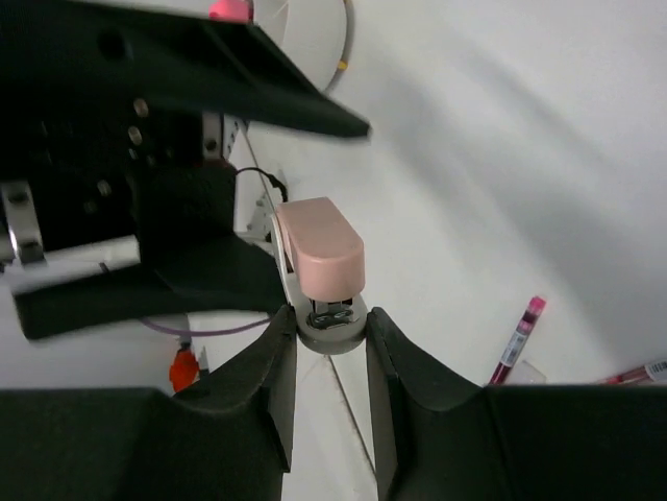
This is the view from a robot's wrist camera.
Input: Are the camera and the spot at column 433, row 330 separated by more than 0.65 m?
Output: No
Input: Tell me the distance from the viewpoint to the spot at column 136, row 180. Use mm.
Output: 170 mm
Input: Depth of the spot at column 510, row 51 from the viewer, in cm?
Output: 32.9 cm
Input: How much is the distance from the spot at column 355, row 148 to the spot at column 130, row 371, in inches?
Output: 49.6 in
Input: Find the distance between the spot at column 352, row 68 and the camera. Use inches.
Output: 20.3 in
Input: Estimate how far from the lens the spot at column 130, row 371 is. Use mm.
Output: 1385 mm
